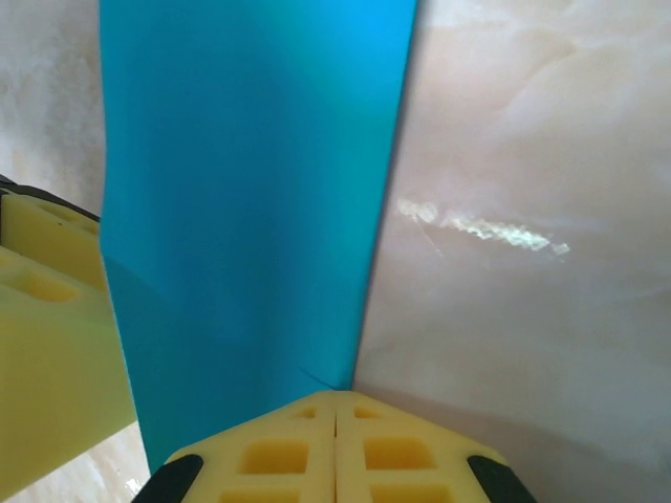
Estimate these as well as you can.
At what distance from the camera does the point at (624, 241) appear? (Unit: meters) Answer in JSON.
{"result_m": 0.065}
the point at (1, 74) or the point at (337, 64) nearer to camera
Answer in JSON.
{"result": "point at (337, 64)"}
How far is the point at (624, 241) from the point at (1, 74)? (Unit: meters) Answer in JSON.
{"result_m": 0.280}
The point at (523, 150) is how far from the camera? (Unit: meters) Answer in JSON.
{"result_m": 0.073}
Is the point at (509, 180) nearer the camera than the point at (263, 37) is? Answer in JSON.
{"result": true}
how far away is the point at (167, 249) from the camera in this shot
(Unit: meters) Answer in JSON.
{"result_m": 0.104}
